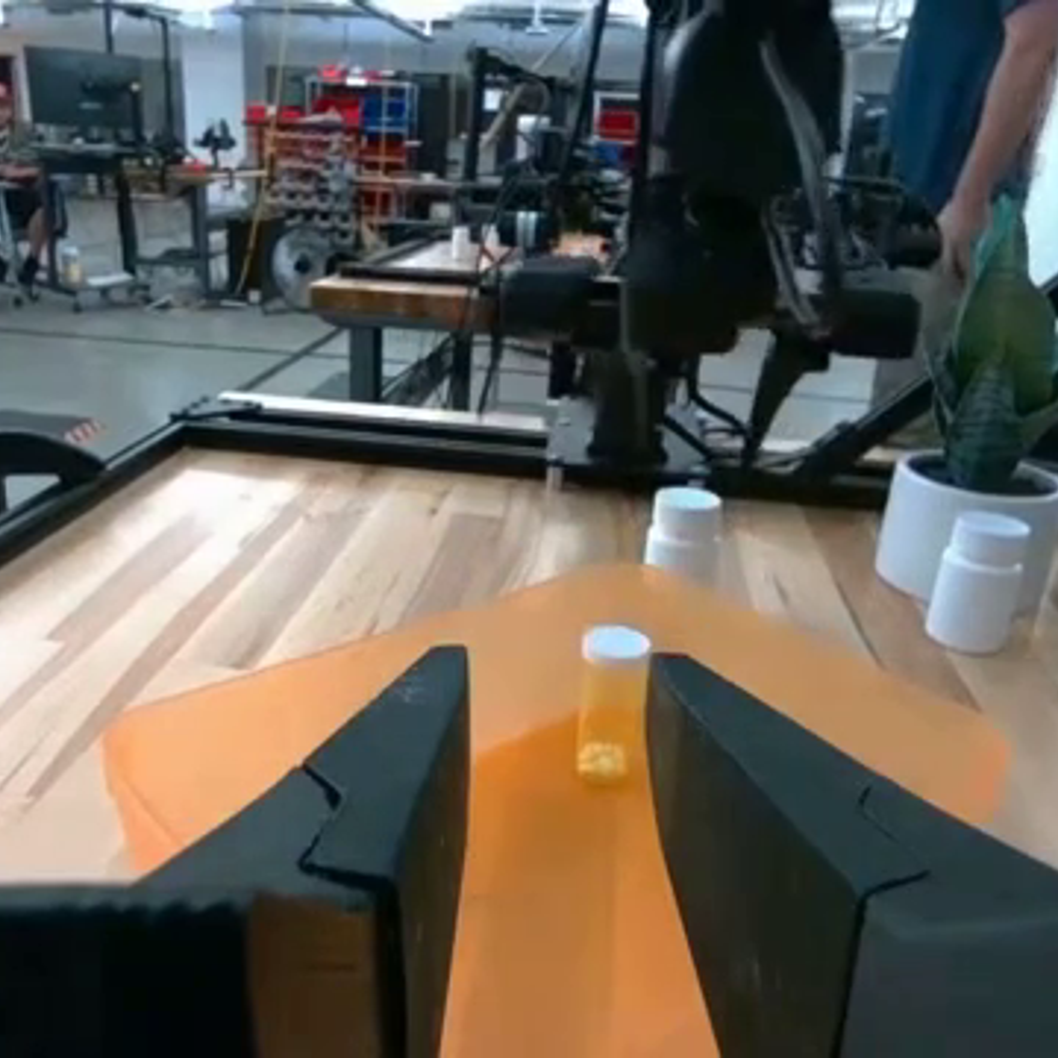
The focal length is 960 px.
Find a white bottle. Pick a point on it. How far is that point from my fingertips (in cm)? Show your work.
Where the fingertips would meet: at (571, 704), depth ≈ 11.0 cm
White bottle: at (983, 562), depth ≈ 51.4 cm
Ahead = object depth - fingertip depth = 51.4 - 11.0 = 40.4 cm
Right of the fingertips ≈ 26.1 cm
Down from the fingertips ≈ -0.5 cm
Straight-line distance = √(ahead² + right² + down²) = √(40.4² + 26.1² + (-0.5)²) = 48.1 cm
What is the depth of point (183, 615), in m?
0.53
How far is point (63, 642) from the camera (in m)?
0.50
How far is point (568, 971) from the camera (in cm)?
31.4
